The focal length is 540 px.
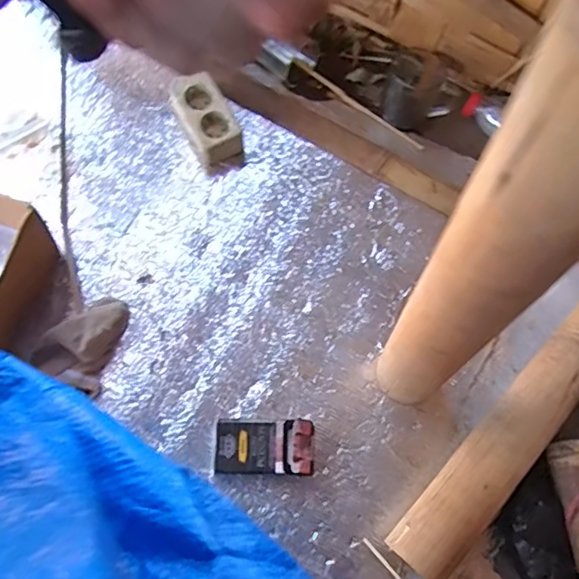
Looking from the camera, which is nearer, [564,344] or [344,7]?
[564,344]

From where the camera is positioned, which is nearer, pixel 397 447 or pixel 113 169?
pixel 397 447

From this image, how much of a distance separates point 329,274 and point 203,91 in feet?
0.909

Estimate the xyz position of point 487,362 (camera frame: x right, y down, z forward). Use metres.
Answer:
(0.225, 0.083, 0.616)

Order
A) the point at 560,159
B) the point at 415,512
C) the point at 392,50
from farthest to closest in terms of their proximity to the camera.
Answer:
the point at 392,50, the point at 415,512, the point at 560,159

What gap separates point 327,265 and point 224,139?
198 millimetres

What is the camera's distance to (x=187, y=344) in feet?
1.982

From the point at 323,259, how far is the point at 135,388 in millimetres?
261

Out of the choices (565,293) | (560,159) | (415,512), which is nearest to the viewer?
(560,159)

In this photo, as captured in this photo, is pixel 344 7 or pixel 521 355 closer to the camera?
pixel 521 355

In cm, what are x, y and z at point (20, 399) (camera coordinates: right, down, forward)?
(-13.0, 5.3, 26.4)

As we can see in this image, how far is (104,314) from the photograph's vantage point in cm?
56.3

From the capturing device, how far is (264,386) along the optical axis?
59.7cm

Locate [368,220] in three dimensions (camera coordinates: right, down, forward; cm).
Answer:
(9.9, -8.7, 68.1)

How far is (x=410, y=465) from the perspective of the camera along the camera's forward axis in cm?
57.9

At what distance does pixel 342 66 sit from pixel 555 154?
65.1cm

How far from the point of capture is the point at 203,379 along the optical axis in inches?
23.36

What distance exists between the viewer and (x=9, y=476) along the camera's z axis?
8.91 inches

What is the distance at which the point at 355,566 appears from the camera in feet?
1.781

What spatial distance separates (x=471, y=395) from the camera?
1.994 ft

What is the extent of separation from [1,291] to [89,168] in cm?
22.1

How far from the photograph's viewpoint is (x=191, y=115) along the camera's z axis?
672mm

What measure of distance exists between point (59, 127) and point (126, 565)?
1.907 feet
